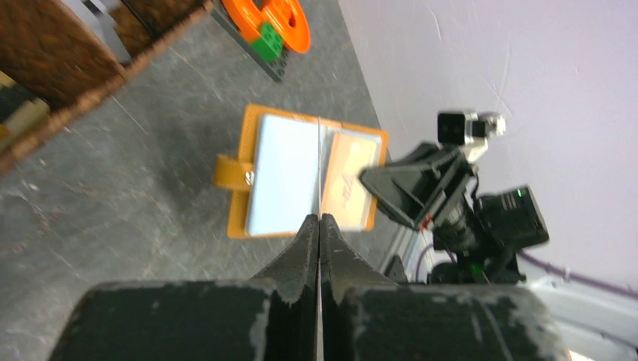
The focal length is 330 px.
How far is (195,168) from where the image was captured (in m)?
0.282

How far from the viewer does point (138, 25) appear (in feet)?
0.844

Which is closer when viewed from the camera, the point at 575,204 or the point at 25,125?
the point at 25,125

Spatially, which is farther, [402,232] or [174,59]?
[402,232]

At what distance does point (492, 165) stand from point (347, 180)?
1.652 feet

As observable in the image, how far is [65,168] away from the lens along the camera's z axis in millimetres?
200

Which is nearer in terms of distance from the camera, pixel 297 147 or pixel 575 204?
pixel 297 147

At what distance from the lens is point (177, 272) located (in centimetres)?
24.8

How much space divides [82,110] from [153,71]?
139 mm

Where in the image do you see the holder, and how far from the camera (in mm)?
[290, 177], 259 mm

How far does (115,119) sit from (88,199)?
2.42 inches

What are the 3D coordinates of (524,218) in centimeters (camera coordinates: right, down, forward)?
(22.6, 4.2, 36.3)

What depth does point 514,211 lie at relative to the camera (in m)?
0.368

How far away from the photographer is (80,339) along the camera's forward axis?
3.0 centimetres

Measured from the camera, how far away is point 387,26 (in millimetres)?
671

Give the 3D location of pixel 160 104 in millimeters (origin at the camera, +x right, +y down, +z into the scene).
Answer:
(-135, -63, 266)

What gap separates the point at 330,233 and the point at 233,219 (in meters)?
0.146

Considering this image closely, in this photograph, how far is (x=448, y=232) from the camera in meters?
0.380
